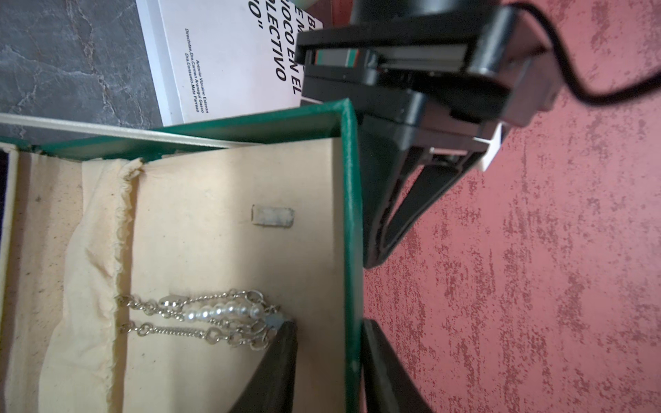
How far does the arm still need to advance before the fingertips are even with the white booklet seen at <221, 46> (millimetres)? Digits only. 187
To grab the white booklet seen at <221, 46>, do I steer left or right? left
